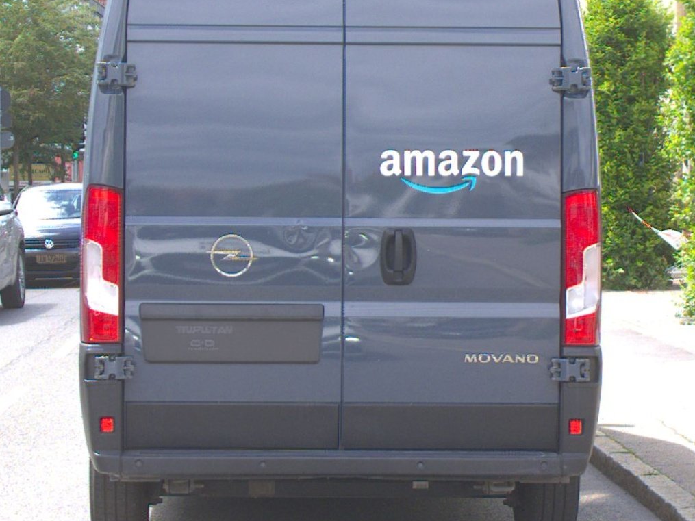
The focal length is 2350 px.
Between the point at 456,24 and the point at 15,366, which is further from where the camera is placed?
the point at 15,366

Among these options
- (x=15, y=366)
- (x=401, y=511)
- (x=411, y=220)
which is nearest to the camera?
(x=411, y=220)

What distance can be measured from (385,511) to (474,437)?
100 cm

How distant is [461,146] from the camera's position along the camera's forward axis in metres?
8.73

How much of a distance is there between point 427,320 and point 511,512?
808 mm

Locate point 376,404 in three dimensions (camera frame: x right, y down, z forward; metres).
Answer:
(0.11, 0.53, 8.72)

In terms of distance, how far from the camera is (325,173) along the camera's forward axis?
28.5ft

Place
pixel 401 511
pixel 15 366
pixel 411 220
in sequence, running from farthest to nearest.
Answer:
pixel 15 366
pixel 401 511
pixel 411 220

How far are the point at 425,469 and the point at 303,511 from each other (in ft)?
3.32

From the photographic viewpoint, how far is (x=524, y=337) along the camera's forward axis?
8736 mm

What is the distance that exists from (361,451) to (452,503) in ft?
3.07

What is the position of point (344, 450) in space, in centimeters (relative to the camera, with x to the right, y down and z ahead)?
(-1, 70, 874)

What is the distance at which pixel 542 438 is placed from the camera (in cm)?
878

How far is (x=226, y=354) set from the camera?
872cm

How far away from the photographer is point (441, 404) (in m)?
8.74

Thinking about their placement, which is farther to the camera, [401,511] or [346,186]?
[401,511]

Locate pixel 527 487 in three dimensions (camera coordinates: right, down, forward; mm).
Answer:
(662, 830, 8668)

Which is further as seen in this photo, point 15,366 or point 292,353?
point 15,366

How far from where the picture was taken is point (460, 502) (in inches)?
351

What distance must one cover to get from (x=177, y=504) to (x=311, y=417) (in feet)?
2.14

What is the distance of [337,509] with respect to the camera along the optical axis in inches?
378

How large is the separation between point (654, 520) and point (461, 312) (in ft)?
8.26

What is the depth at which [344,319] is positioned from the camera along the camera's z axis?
871 centimetres
